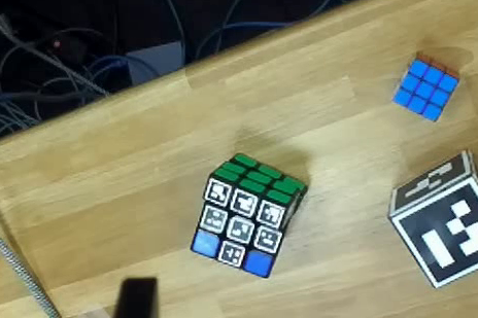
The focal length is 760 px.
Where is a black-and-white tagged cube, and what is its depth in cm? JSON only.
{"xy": [448, 217], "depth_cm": 45.9}
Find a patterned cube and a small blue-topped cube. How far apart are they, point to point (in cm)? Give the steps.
Patterned cube: at (251, 193), depth ≈ 48.0 cm
Small blue-topped cube: at (430, 80), depth ≈ 46.0 cm
Difference in the image plane ≈ 12.8 cm
Depth difference = 48.0 − 46.0 = 2.0 cm
Distance = √(difference in the image plane² + depth difference²) = √(12.8² + 2.0²) = 13.0 cm
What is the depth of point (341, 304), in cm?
55.4
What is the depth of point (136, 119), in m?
0.543
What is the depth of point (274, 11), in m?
1.229
